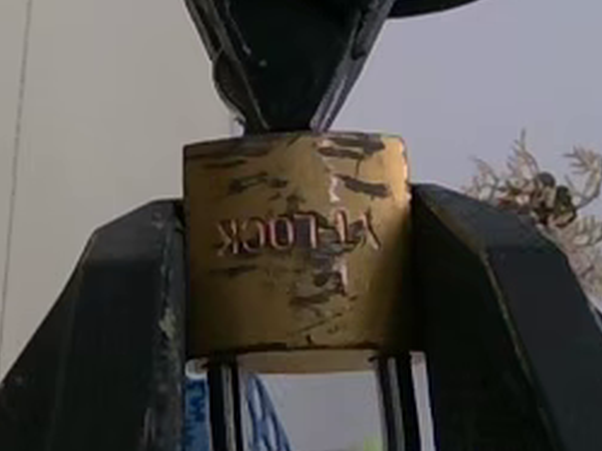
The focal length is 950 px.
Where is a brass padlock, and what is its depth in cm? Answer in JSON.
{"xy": [299, 247], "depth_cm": 9.6}
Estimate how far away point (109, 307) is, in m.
0.075
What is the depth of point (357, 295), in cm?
9.4
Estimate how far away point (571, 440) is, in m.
0.062
